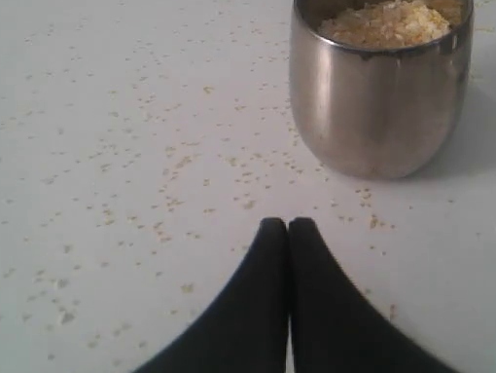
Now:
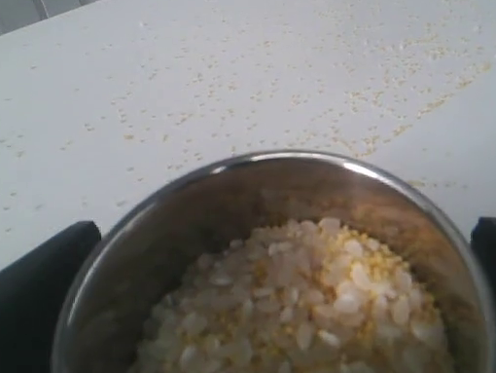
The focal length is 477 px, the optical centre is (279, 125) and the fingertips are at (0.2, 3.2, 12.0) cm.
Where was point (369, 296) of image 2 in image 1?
[424, 28]
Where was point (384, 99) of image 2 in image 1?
out of view
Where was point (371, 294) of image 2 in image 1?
[425, 28]
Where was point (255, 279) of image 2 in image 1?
[372, 17]
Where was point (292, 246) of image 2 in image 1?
[393, 7]
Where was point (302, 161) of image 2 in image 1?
out of view
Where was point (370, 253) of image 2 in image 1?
[432, 15]
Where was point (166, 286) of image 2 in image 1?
[330, 16]
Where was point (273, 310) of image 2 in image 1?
[378, 27]
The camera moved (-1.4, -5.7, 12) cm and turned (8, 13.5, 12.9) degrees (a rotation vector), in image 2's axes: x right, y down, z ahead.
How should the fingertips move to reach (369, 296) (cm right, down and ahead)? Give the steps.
In image 1: (424, 28)
Lens distortion: small
Corrected for the turn = (424, 28) rotated by (-8, -13.5, -12.9) degrees = (290, 82)
Parallax in y = 82 - 296 = -214 px
Pixels from centre = 82 - 125 = -43 px
Depth = (focal length · move down - pixels from centre · move ahead) / parallax = (477 · (-5.7) - (-43) · 12) / (-214) = (-2718.9 - (-516)) / (-214) = -2202.9 / (-214) = 10.3 cm
Right of the camera = (x - centre x) · depth / focal length = (369 - 279) · 10.3 / 477 = 1.9 cm
Down from the camera = (y - centre y) · depth / focal length = (296 - 125) · 10.3 / 477 = 3.7 cm
From the fingertips = (right, down, depth) - fingertips = (1.9, 3.7, 10.3) - (0.2, 3.2, 12.0) = (1.7, 0.5, -1.7) cm
Is that point where the fingertips would close? yes
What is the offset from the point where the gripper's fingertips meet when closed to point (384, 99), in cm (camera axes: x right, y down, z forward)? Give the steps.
In image 1: out of view, so can't triangulate
Depth by eye ≈ 24.3 cm
Right of the camera = (x - centre x) · depth / focal length = (384 - 279) · 24.3 / 477 = 5.3 cm
Down from the camera = (y - centre y) · depth / focal length = (99 - 125) · 24.3 / 477 = -1.3 cm
From the fingertips = (right, down, depth) - fingertips = (5.3, -1.3, 24.3) - (0.2, 3.2, 12.0) = (5.1, -4.5, 12.3) cm
Is that point where the fingertips would close? no
